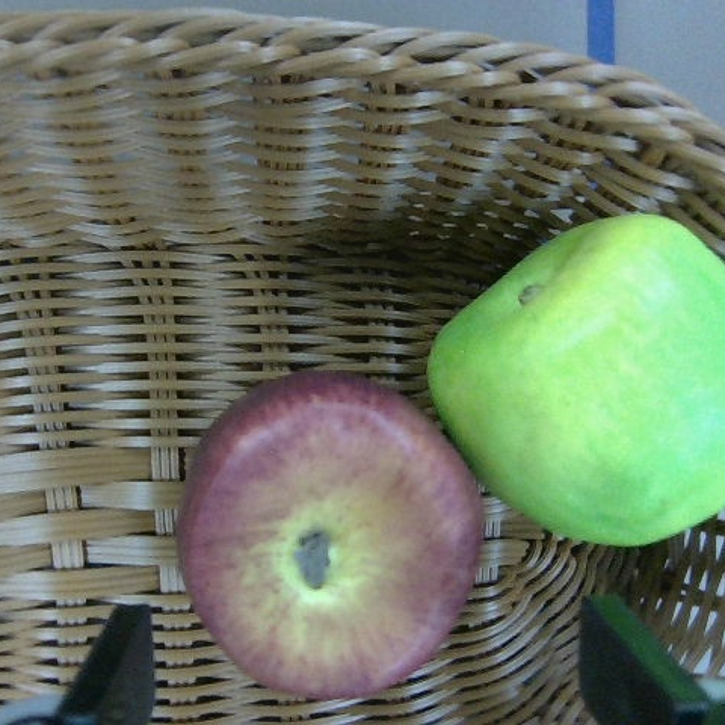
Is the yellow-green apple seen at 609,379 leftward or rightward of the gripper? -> The side of the gripper that the yellow-green apple seen at 609,379 is on is the right.
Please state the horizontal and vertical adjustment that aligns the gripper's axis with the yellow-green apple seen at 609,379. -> In gripper coordinates, pointing the fingers straight at the yellow-green apple seen at 609,379 calls for a shift of 5.7 centimetres right and 5.3 centimetres up.
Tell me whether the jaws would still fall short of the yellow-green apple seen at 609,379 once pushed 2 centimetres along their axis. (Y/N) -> N.
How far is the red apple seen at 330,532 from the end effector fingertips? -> From the end effector fingertips to the red apple seen at 330,532 it is 2.3 centimetres.
